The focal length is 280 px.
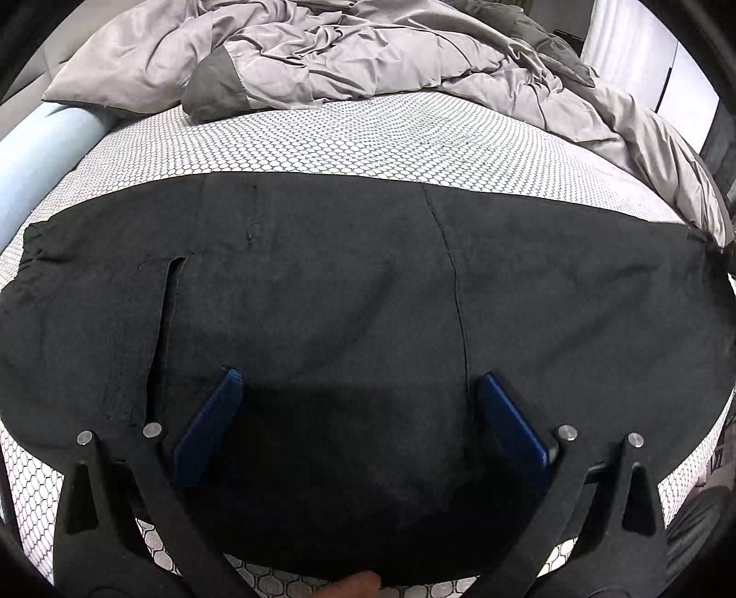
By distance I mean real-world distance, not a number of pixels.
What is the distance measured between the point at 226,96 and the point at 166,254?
0.901ft

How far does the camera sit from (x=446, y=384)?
12.3 cm

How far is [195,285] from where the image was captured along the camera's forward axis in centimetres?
14.7

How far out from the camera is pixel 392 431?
0.360 ft

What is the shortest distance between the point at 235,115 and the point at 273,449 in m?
0.400

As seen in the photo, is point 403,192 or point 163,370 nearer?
point 163,370

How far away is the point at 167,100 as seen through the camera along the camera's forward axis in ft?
1.069

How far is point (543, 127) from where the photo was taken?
419mm

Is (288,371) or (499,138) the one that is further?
(499,138)

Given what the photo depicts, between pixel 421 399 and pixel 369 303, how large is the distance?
0.187 feet

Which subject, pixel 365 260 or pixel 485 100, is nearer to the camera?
pixel 365 260

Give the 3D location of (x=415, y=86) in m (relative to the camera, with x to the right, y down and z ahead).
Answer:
(0.103, -0.368, 0.415)

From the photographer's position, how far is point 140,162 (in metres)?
0.249

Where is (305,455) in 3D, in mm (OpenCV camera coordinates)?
(-22, 69, 101)

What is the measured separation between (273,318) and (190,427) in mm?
78

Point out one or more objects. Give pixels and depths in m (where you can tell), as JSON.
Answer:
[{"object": "light blue pillow", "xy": [41, 152]}, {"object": "crumpled grey duvet", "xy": [368, 60], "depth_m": 0.367}]

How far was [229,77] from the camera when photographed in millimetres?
280

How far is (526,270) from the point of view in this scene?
173mm
